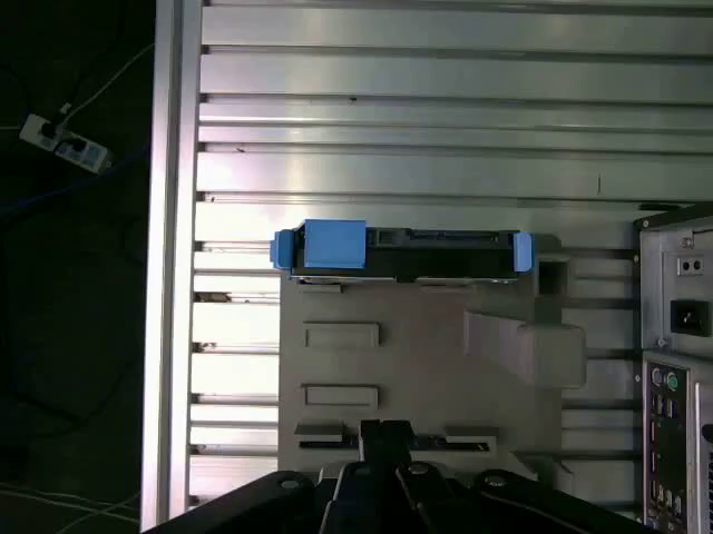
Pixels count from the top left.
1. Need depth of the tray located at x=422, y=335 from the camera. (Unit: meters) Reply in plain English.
Its depth is about 0.339m.
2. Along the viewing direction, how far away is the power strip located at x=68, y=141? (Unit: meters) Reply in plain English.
Roughly 1.152m.
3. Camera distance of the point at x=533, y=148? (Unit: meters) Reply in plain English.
Maybe 0.354m.
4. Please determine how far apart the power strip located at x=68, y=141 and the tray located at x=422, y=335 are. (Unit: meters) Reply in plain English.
About 1.209m apart.
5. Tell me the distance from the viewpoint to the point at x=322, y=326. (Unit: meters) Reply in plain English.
Estimated at 0.329m.
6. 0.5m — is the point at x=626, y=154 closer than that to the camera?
yes
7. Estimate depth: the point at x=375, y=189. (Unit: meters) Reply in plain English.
It's roughly 0.352m from the lens.
